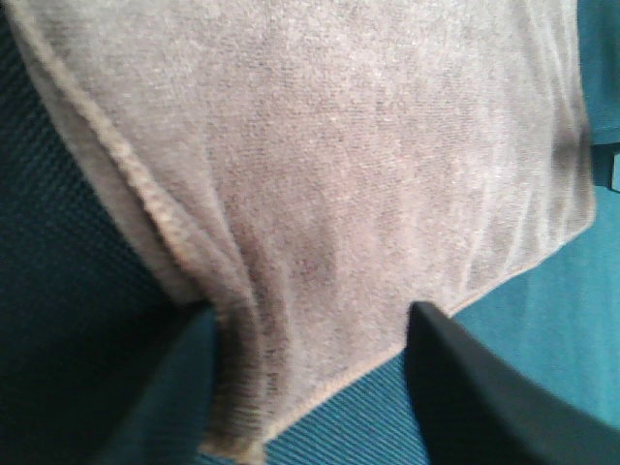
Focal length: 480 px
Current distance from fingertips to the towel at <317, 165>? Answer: The straight-line distance between the gripper tips and the towel at <317, 165> is 5.0 cm.
